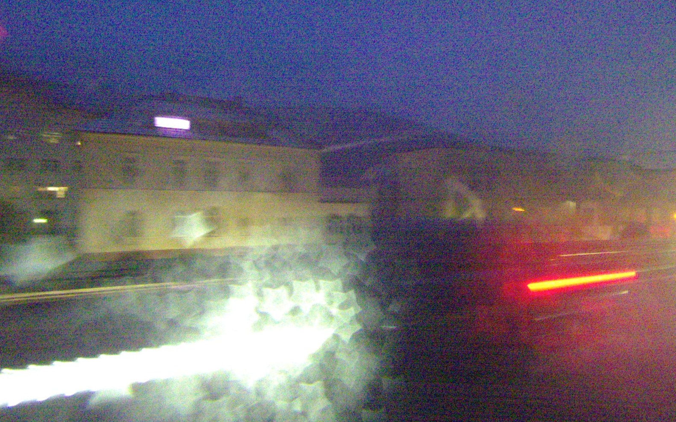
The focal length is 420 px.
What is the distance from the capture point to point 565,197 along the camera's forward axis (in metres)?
62.8

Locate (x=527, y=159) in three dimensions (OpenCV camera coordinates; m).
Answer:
(25.43, -6.72, 57.61)

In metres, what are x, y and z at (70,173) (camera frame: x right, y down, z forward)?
(-43.24, -5.86, 66.17)

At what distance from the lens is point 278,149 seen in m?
38.4

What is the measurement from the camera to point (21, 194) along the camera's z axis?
6299cm

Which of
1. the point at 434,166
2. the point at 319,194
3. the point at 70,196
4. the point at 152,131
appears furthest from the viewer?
the point at 70,196

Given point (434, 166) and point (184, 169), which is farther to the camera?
point (434, 166)

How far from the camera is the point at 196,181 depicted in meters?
34.9

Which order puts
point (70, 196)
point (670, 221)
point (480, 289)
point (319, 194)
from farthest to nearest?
point (70, 196) > point (319, 194) > point (670, 221) > point (480, 289)

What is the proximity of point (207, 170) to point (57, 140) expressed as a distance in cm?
4531

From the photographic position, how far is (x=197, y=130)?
115 ft

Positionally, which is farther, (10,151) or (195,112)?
(10,151)

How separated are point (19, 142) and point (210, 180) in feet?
155

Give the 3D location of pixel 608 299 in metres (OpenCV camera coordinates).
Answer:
(2.69, 0.85, 4.29)

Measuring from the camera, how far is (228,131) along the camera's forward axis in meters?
36.6

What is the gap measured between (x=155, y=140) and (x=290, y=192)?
40.8 ft

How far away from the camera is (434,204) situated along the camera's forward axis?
50757 mm

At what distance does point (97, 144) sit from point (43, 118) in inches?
1741

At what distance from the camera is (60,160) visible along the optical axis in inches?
2574

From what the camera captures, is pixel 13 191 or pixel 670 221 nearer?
pixel 670 221

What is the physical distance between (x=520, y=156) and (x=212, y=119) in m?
41.0

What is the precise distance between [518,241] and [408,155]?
5206 cm

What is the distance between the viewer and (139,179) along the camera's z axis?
32.7 m
